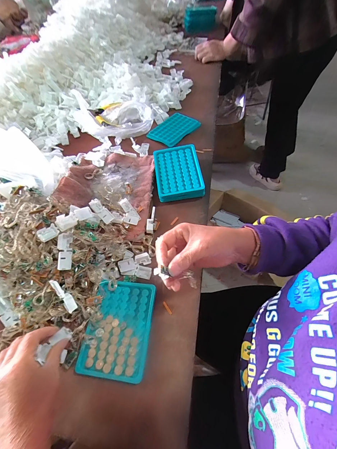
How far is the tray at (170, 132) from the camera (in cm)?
57.6
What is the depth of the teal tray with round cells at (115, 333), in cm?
31.5
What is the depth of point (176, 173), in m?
0.446
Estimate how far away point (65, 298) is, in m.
0.299
